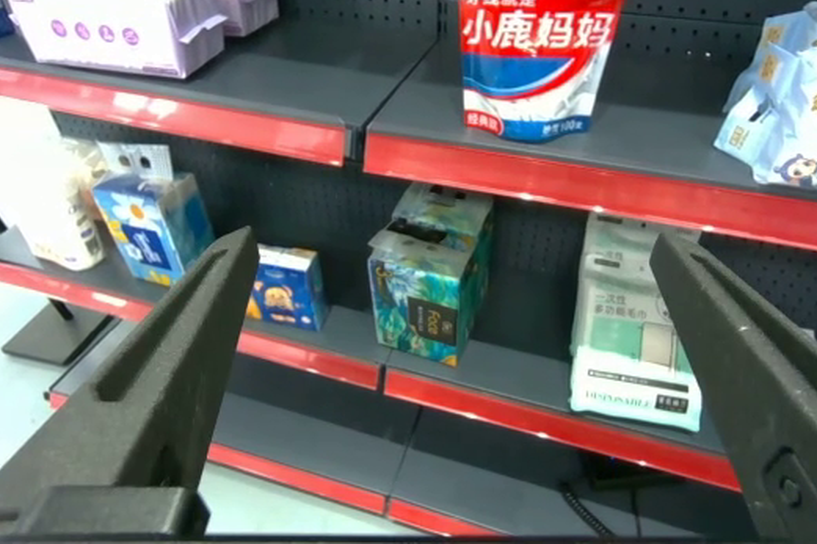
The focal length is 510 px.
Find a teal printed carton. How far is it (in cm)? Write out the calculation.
Position in the image: (154, 213)
Edge pixels: (116, 241), (203, 204)
Apparent size = sqrt((203 - 116)^2 + (241 - 204)^2) = 95 px
Physical size ≈ 14.4 cm
Depth = focal length * physical size / apparent size = 510 * 14.4 / 95 = 77.3 cm
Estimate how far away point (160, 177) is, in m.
0.77
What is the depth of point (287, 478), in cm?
97.3
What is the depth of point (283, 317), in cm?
79.1
